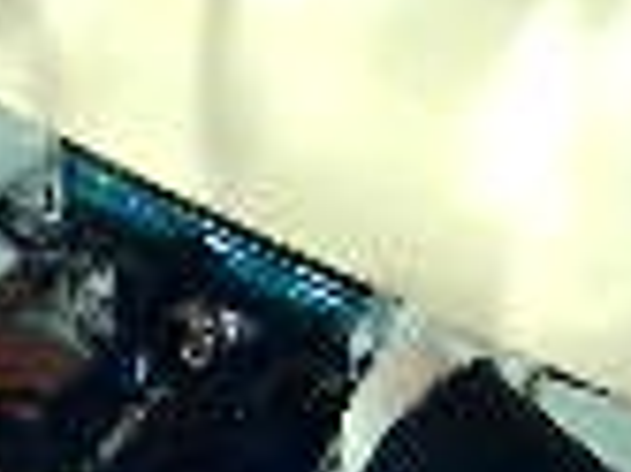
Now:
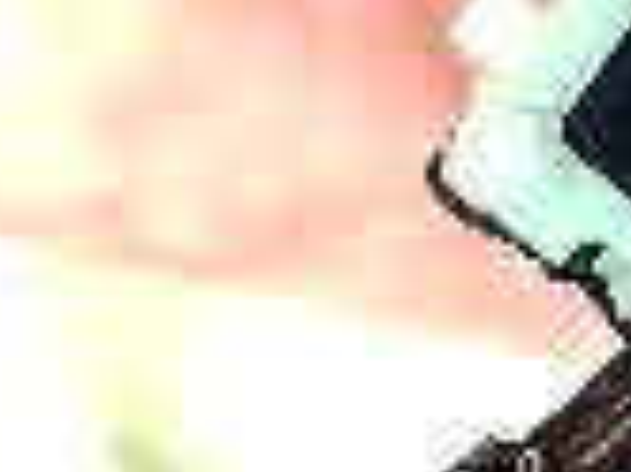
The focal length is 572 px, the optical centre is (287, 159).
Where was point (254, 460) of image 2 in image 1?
out of view
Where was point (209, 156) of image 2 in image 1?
out of view
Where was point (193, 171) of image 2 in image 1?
out of view
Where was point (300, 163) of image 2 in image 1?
out of view
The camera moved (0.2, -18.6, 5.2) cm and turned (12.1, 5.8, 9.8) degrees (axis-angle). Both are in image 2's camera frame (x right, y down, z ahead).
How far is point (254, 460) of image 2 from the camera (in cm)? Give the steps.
In image 1: out of view, so can't triangulate
Estimated depth: about 25.8 cm
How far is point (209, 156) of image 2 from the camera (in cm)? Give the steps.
In image 1: out of view, so can't triangulate
Estimated depth: about 20.6 cm
